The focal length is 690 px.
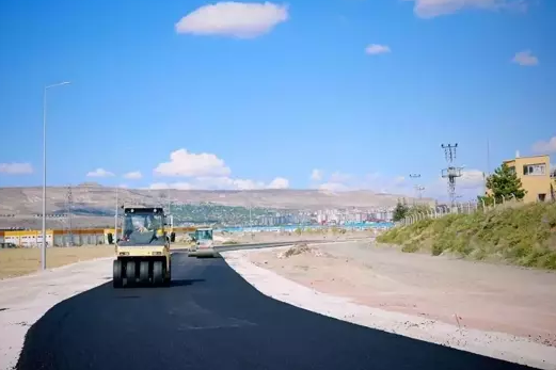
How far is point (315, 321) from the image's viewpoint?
16.2m

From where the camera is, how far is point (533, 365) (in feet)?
35.3

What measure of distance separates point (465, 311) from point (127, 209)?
1454 centimetres

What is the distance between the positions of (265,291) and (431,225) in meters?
42.0

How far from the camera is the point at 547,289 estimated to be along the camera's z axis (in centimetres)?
2494

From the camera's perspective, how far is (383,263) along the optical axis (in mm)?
47374

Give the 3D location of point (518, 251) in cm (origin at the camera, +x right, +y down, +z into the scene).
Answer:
(1331, 367, 3865)

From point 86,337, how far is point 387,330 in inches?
248

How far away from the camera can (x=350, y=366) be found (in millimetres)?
10478

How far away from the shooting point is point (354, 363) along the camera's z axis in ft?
35.3

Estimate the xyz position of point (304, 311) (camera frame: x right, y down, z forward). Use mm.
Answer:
(709, 3389, 18404)

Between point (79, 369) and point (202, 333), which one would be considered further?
point (202, 333)

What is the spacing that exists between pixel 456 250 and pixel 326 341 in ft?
123

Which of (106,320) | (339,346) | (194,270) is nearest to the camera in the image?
(339,346)

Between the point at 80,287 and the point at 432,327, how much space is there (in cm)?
1808

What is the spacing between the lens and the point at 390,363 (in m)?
10.7

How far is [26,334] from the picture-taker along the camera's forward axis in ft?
47.5

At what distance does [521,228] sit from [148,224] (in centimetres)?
2464

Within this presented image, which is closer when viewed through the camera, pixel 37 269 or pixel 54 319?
pixel 54 319

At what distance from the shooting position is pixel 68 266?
158 ft

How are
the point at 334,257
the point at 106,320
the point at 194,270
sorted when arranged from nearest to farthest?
the point at 106,320
the point at 194,270
the point at 334,257

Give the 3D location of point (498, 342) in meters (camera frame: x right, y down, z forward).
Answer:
(4.13, 2.95, 13.03)

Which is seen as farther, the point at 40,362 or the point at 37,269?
the point at 37,269
